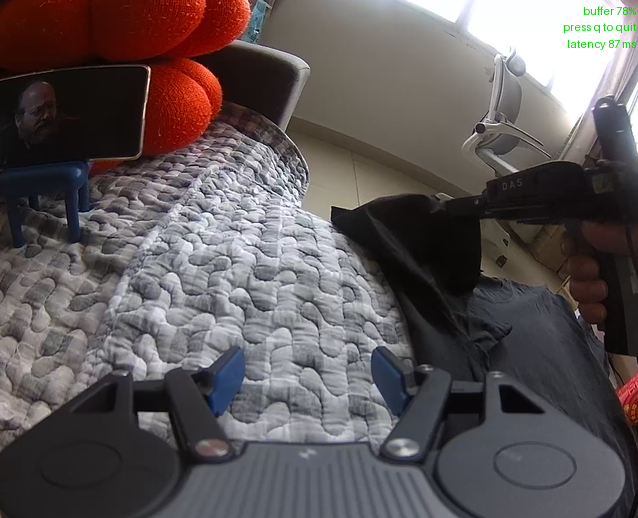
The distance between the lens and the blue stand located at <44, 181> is 15.9 cm.
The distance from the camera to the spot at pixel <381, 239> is 28.9 cm.
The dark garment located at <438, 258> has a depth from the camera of 29.4 cm.
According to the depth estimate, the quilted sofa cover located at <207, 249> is 22.3 cm from the camera.
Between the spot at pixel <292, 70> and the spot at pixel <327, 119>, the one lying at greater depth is the spot at pixel <327, 119>.
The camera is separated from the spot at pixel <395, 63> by 169.7 cm.
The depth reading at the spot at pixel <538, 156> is 184.7 cm.
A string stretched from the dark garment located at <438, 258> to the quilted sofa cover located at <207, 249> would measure 20.5 cm.
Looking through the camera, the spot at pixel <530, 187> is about 19.0 cm away.
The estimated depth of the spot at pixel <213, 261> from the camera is 21.5 cm.
